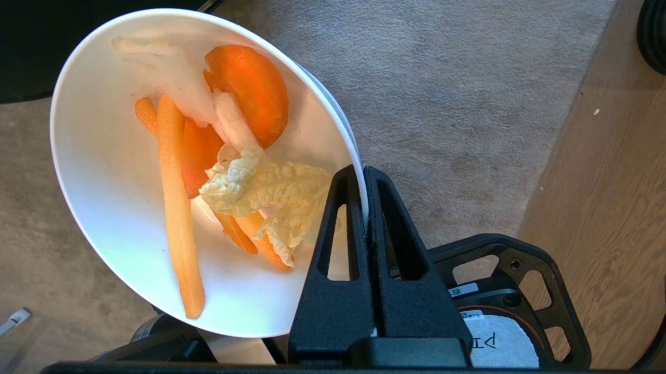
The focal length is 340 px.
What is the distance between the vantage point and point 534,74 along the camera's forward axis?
0.643 m

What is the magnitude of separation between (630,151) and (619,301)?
1.289ft

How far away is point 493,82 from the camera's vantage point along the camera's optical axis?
25.86 inches

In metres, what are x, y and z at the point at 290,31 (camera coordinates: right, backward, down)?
(-0.087, -0.652, -0.308)

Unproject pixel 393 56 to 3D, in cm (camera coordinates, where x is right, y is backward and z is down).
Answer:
(11.4, -65.4, -26.0)

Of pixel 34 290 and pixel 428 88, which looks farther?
pixel 34 290

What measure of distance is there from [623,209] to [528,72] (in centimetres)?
38.4

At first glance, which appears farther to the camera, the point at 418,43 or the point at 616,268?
the point at 616,268

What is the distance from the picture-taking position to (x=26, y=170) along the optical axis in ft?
2.717

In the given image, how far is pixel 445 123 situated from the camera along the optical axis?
0.696 meters

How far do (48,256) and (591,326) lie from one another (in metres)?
1.477

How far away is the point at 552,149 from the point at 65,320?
141.1cm

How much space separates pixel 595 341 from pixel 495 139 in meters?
0.633

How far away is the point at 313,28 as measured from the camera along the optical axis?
2.120 ft

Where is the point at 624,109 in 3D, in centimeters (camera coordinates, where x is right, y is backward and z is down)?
(57.0, -65.1, -15.6)

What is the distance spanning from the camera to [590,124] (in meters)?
0.668

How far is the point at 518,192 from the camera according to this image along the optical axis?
0.736 m

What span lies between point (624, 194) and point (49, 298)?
1539mm

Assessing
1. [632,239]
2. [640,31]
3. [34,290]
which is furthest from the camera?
[34,290]

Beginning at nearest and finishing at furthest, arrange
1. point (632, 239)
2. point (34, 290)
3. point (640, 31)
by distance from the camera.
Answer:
point (640, 31) < point (632, 239) < point (34, 290)

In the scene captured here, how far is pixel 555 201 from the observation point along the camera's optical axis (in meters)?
0.736

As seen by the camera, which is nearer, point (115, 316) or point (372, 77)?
point (372, 77)

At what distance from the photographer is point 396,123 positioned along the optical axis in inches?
27.76
